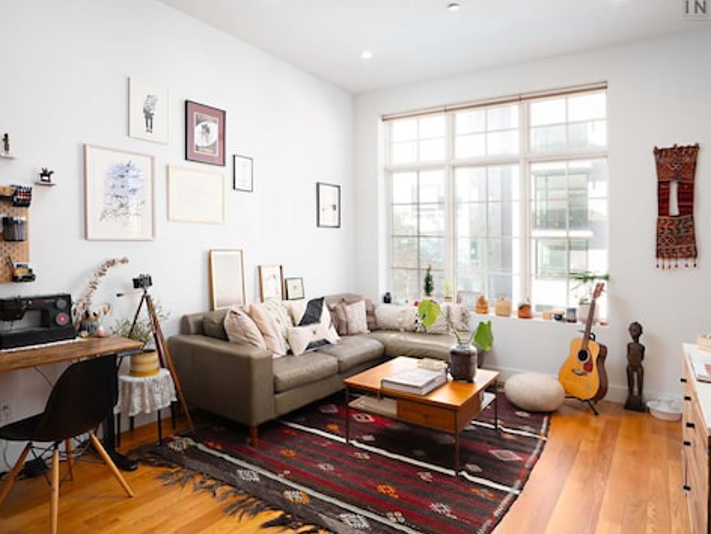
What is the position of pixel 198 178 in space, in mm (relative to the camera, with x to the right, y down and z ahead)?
(-1269, -721, 3706)

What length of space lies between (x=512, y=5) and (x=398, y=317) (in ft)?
9.64

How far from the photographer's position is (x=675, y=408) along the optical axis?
3.60m

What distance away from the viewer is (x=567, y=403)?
3.83 m

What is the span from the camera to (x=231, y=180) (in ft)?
13.1

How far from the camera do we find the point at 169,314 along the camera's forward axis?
141 inches

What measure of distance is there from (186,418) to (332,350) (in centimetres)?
123

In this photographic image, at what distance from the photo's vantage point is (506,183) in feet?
15.0

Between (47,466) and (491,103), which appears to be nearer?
(47,466)

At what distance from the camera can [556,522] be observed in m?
2.25

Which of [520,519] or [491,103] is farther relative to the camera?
[491,103]

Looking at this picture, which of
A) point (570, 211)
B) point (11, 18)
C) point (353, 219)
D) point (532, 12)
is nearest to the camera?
point (11, 18)

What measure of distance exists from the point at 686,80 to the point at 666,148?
0.56 meters

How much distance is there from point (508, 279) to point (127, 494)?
3.64 m

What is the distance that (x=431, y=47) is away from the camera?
403 cm

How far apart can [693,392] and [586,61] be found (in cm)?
321

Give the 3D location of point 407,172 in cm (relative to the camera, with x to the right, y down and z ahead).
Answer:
(61, -110, 523)

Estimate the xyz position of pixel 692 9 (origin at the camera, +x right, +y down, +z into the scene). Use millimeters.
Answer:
(2511, -1917, 3218)

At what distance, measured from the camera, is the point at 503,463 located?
111 inches

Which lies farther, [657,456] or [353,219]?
[353,219]

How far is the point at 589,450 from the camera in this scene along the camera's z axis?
3000 mm

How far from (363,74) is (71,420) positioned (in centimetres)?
399

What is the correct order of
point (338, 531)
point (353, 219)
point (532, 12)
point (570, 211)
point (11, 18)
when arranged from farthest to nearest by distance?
point (353, 219) > point (570, 211) > point (532, 12) > point (11, 18) > point (338, 531)
